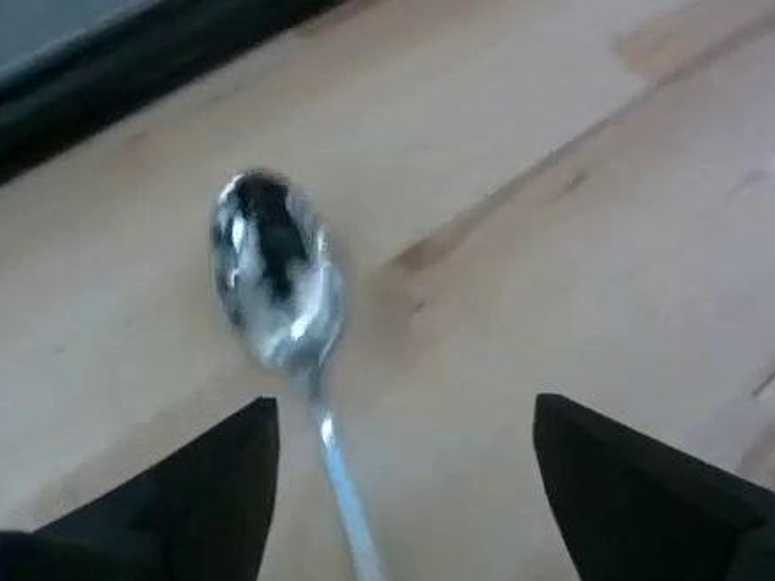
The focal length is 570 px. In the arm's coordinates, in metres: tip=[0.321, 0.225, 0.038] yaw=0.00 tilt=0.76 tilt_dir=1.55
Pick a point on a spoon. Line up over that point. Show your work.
Spoon: pixel (279, 279)
Where the gripper would land: (389, 464)
Gap right in the image ≈ -0.030 m
Gap up in the image ≈ 0.047 m
Image right, in the arm's axes = (cos(yaw), sin(yaw)) = (cos(0.00), sin(0.00)) = (1.000, 0.000)
Image up, in the arm's axes = (-sin(yaw), cos(yaw)) = (0.000, 1.000)
Move = gap right × image right + gap up × image up = -0.030 × (1.000, 0.000) + 0.047 × (0.000, 1.000) = (-0.030, 0.047) m
Target = tip + move = (0.321, 0.225) + (-0.030, 0.047) = (0.291, 0.272) m
Length of the move = √((-0.030)² + 0.047²) = 0.056 m
Lined up before moving (within 0.02 m)? 0.056 ≥ 0.02, so no
